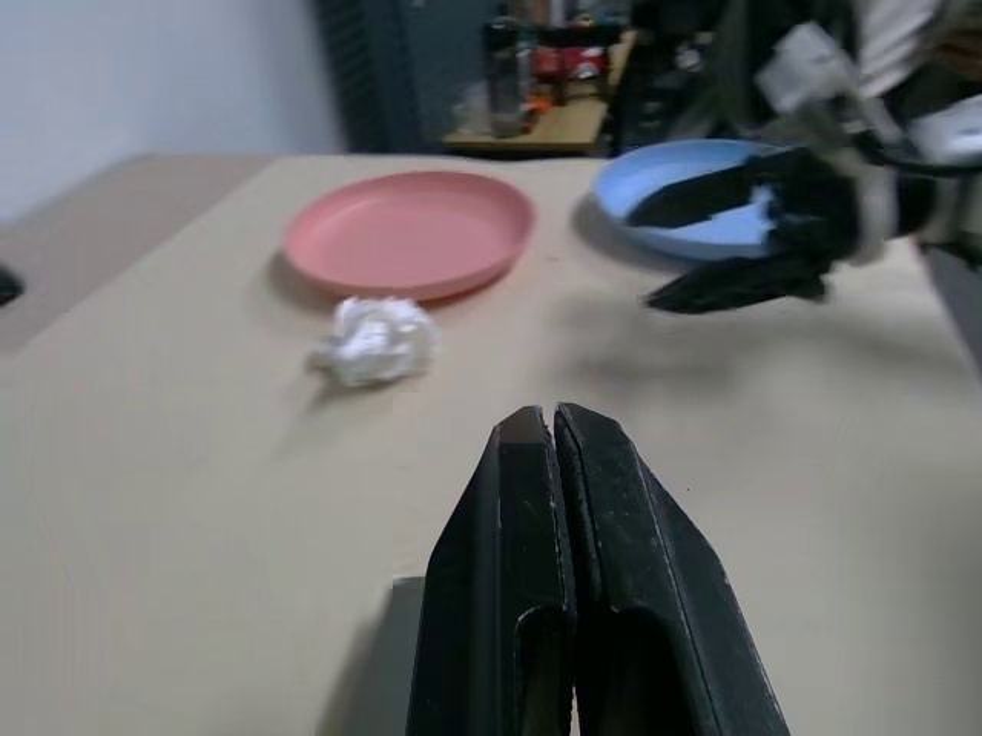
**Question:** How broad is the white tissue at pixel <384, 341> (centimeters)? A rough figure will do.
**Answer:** 7 cm.

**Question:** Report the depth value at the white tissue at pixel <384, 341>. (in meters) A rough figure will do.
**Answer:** 0.33 m.

